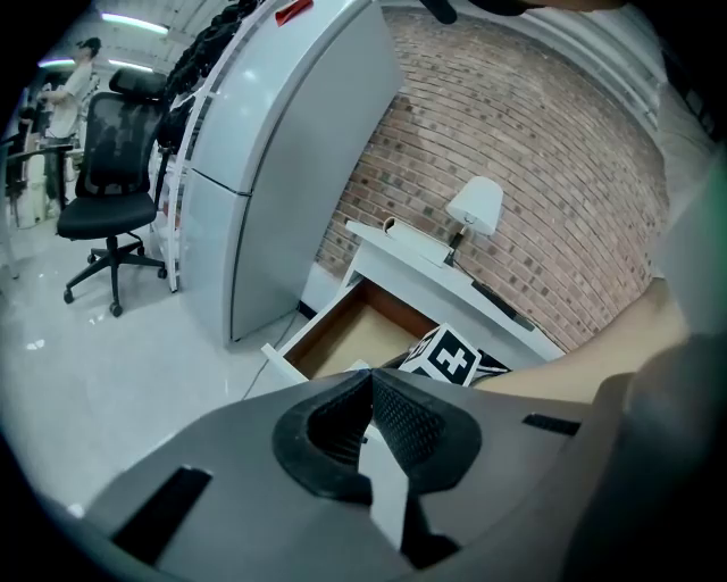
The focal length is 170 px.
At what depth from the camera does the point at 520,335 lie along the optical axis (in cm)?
22.3

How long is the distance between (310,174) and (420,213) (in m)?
0.524

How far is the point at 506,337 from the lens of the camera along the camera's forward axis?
28.1cm

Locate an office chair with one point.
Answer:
[109,216]

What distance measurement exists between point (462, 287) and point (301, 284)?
2.981 ft

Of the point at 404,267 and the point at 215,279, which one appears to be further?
the point at 215,279

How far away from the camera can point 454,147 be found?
62.7 cm

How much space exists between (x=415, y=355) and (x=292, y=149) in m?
0.632

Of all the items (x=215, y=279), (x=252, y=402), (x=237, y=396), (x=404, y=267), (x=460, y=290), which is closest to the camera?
(x=252, y=402)

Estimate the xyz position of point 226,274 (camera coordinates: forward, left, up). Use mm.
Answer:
(483, 470, 49)

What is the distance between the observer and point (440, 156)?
0.664 meters

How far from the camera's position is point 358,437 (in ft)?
0.282

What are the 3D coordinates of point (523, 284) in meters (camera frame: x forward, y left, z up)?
(0.680, -0.781, 0.021)

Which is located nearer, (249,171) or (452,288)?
(452,288)

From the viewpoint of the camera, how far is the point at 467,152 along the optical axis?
24.25 inches

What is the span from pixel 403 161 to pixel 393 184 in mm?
129

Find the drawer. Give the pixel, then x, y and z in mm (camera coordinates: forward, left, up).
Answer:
(347, 331), at (420, 48, -106)

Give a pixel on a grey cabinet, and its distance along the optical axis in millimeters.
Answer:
(274, 171), 423 millimeters

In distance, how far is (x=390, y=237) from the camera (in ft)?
1.231

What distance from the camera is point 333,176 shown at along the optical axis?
26.60 inches
